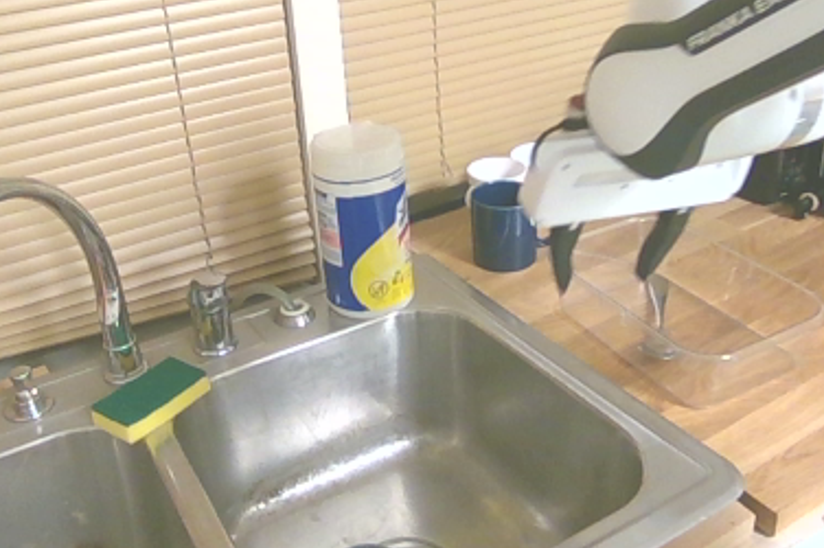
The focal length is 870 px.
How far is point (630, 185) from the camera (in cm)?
71.7
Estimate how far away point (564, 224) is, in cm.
73.6
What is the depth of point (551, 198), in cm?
70.2
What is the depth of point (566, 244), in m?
0.752
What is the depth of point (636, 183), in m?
0.718
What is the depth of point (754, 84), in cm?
46.4
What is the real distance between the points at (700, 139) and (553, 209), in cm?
21.4
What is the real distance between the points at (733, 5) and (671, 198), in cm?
29.7
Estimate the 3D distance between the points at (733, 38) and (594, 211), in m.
0.275
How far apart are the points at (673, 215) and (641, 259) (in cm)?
6.9
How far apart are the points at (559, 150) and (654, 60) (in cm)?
17.5
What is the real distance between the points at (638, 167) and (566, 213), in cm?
17.4
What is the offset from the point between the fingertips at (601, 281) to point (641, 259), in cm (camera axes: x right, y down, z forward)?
3.8, -2.0, 0.5
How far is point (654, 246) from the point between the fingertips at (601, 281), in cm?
5.9
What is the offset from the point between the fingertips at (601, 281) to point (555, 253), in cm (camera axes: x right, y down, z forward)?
-5.0, -2.9, -3.5
